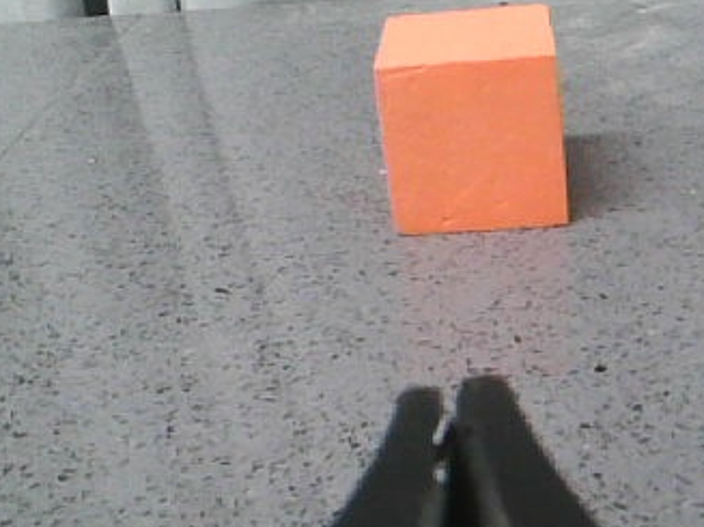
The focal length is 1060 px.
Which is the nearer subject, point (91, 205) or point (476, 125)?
point (476, 125)

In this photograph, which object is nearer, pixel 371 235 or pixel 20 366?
pixel 20 366

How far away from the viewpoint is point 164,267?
0.36 metres

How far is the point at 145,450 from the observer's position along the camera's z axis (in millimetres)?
278

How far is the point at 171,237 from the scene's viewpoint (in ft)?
1.26

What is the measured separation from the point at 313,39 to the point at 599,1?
167 mm

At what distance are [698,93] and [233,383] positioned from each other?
260mm

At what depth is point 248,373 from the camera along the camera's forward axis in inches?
11.91

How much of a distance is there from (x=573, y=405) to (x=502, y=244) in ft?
0.30

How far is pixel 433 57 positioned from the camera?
0.34m

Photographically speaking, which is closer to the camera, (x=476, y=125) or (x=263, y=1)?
(x=476, y=125)

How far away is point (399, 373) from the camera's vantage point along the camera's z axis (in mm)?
293

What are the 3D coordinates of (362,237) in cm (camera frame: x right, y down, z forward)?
(0.4, -0.9, 36.6)

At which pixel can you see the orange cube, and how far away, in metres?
(472, 119), 0.339 metres

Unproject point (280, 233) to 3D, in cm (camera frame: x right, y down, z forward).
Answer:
(-2.5, -1.1, 37.7)

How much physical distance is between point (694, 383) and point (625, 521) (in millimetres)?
54

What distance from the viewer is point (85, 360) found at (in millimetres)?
320

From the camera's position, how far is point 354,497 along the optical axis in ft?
0.30
